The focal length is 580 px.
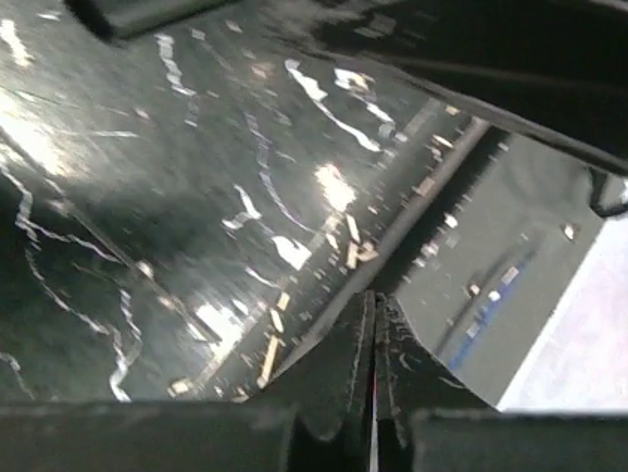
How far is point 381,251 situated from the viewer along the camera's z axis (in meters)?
0.220

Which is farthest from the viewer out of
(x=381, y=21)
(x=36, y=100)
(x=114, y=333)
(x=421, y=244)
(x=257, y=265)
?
(x=421, y=244)

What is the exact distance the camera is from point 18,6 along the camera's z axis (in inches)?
4.39

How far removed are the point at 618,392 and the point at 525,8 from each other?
0.439 m

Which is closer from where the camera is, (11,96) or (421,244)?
(11,96)

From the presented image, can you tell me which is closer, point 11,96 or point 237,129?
point 11,96

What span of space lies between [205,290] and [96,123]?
0.167 feet

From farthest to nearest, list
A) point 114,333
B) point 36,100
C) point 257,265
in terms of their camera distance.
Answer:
point 257,265 > point 114,333 > point 36,100

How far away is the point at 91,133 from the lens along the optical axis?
12.6 cm

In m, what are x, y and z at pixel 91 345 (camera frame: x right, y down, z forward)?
(-0.050, 0.025, 0.139)

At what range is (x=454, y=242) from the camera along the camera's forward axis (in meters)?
0.225

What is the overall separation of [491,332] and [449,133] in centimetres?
9.5

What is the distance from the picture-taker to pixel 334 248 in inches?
8.17

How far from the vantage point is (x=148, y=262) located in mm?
143

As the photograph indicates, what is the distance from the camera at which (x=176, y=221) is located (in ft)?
0.474

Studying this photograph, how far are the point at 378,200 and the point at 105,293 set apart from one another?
0.356ft

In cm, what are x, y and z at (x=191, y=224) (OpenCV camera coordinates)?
(-3.0, -0.3, 14.8)

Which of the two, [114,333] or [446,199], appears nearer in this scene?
[114,333]

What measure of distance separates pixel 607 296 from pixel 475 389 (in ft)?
1.063

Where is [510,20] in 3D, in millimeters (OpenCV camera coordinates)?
(29, -32, 84)

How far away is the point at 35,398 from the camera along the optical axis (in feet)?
0.438

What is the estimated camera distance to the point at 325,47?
10.5 cm

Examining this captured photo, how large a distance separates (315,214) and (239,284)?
0.101 ft
